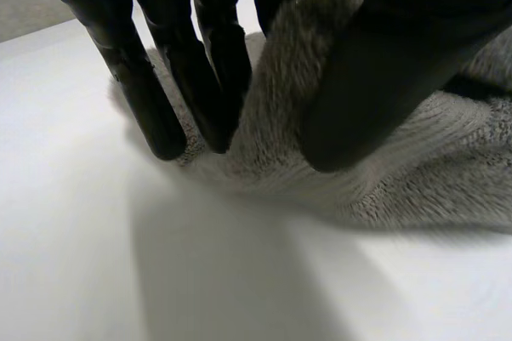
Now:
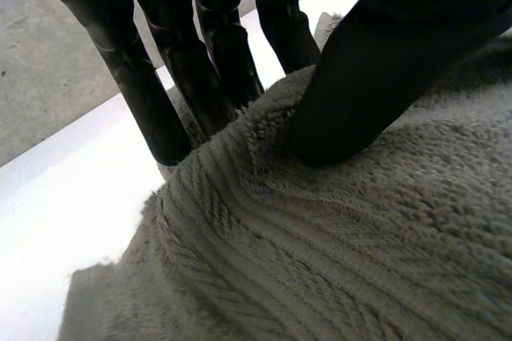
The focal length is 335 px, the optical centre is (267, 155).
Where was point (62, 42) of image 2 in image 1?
out of view
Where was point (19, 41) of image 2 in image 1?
out of view
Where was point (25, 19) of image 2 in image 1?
out of view
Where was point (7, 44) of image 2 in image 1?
out of view
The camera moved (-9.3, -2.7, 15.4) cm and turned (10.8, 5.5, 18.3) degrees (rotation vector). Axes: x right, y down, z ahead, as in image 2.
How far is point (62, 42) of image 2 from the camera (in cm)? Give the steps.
In image 1: out of view, so can't triangulate
Estimated depth ≈ 47.3 cm
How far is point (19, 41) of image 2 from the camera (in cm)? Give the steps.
In image 1: out of view, so can't triangulate
Estimated depth ≈ 44.4 cm
